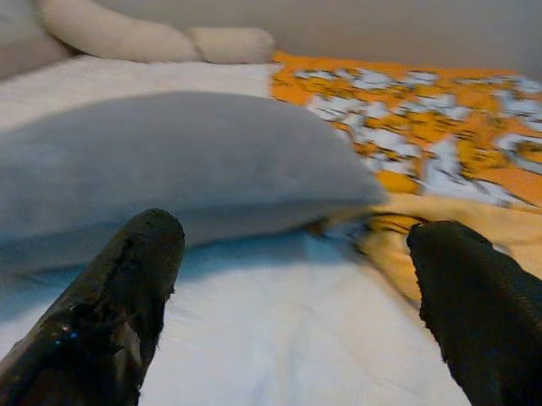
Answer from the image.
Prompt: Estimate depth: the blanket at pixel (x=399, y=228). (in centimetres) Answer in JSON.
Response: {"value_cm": 35.6}

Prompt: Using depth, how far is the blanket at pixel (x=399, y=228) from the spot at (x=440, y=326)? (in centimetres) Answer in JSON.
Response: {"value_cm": 28.4}

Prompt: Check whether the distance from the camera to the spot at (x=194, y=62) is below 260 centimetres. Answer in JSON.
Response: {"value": true}

